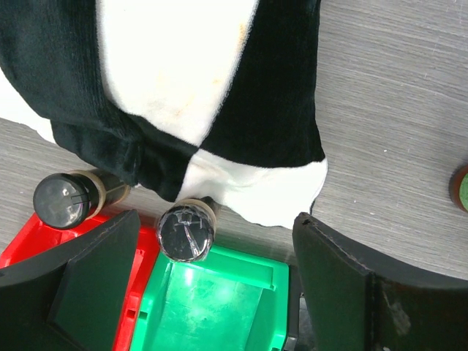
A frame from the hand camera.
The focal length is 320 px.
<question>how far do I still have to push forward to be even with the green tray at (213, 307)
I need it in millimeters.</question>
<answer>29 millimeters.</answer>
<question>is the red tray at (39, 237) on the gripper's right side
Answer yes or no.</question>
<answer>No.</answer>
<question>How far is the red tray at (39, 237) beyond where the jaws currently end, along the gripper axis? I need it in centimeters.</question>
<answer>6.3 centimeters.</answer>
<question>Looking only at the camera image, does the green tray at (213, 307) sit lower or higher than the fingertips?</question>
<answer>Lower.</answer>
